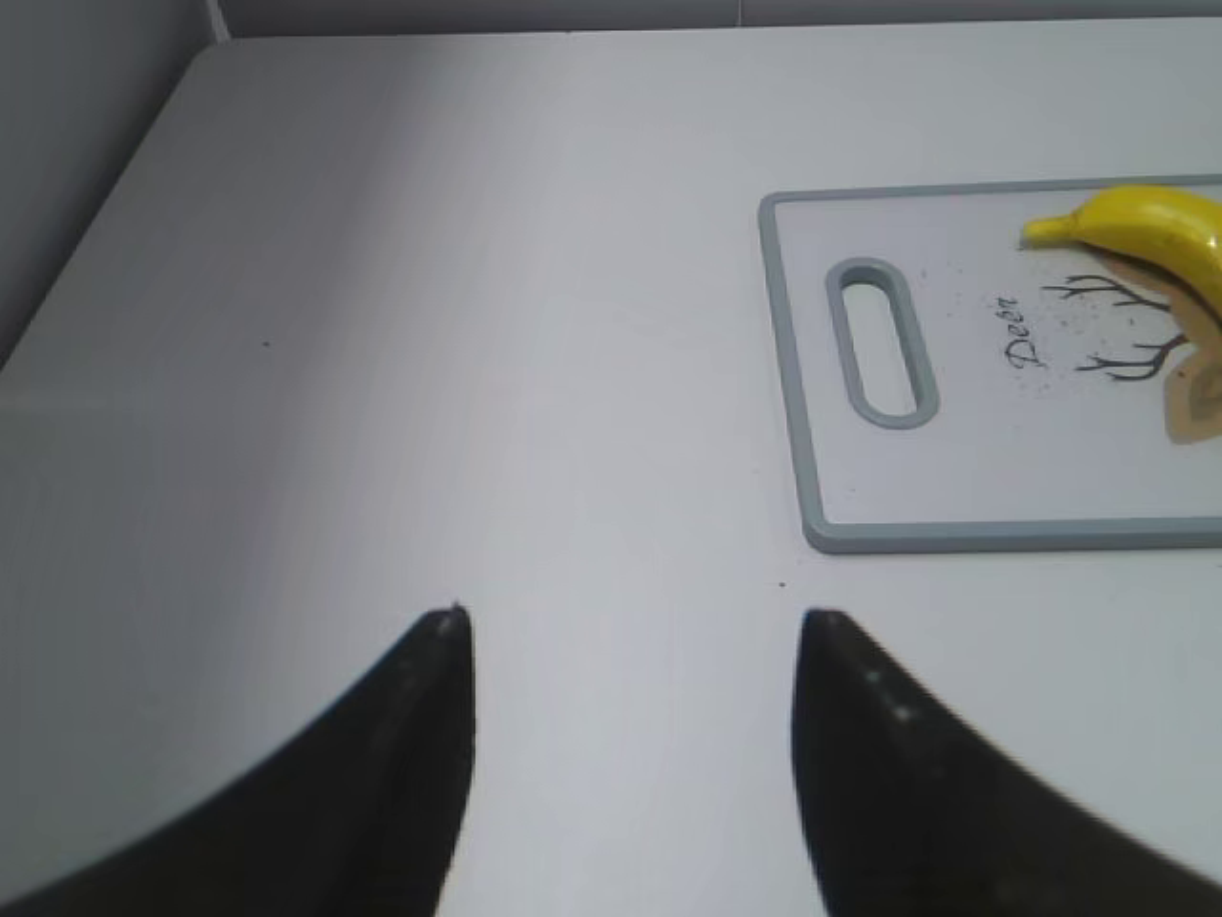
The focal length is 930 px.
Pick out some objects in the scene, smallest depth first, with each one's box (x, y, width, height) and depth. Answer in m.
1. white cutting board: [760, 181, 462, 371], 0.409 m
2. yellow banana: [1022, 185, 200, 174], 0.447 m

